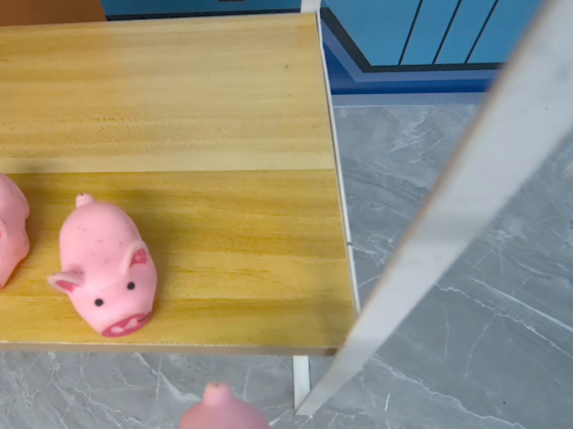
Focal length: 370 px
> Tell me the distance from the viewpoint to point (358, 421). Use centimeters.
26.9 cm
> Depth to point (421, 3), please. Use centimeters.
41.7 cm
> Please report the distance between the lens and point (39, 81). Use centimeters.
20.0 cm
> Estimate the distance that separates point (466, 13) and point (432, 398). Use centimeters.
35.4 cm
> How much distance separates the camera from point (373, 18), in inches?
16.7 in
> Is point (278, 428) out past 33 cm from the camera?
No
